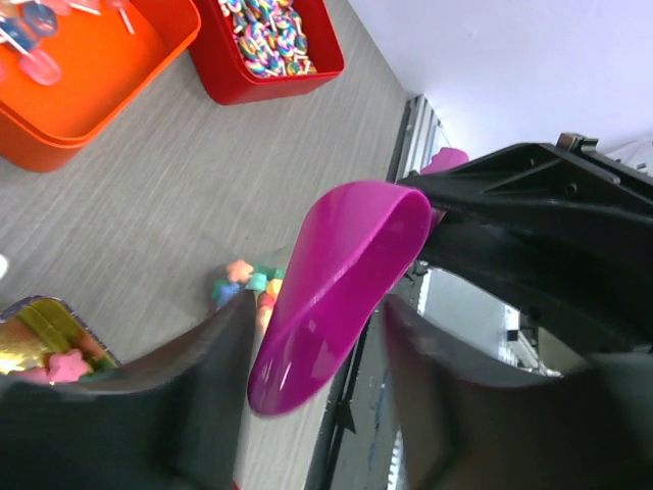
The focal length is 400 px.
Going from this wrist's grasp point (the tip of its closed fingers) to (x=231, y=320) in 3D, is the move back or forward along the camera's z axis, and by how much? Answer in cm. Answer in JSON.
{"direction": "back", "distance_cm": 4.2}

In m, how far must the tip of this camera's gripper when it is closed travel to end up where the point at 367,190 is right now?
0.04

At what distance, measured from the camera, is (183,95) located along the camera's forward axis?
382mm

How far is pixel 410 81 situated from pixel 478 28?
154 millimetres

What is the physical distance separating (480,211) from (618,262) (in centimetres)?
5.7

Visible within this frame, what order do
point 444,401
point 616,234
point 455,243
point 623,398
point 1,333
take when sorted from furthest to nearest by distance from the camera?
1. point 1,333
2. point 455,243
3. point 616,234
4. point 444,401
5. point 623,398

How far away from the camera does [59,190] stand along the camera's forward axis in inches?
11.30

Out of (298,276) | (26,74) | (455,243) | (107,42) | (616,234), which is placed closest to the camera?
(298,276)

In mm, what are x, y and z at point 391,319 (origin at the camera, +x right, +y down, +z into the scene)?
(18, 21, 116)

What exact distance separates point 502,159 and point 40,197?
0.30 m

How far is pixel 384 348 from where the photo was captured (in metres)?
0.56

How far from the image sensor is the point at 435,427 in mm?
72

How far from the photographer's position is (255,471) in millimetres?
370

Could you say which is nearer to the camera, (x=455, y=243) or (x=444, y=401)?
(x=444, y=401)

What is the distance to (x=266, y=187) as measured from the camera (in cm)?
44.4

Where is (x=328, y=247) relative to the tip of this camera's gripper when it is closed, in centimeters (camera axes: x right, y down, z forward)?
(0.4, -1.8, -2.0)

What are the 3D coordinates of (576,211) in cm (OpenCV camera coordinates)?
(10.3, -1.5, 16.3)

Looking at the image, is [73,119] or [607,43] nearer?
[73,119]

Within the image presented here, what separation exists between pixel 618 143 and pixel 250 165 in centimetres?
78.1

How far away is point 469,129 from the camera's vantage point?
0.86 metres

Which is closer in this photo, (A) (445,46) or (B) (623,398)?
(B) (623,398)

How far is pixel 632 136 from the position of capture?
2.573 ft

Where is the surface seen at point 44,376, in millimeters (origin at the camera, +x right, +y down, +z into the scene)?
(-176, 80, 246)

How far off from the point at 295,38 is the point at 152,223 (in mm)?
312

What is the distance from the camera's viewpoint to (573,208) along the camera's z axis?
6.45 inches

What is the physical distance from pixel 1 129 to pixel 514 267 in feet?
1.00

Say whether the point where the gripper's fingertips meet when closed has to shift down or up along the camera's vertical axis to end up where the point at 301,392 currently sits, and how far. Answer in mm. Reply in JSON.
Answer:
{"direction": "down", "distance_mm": 32}
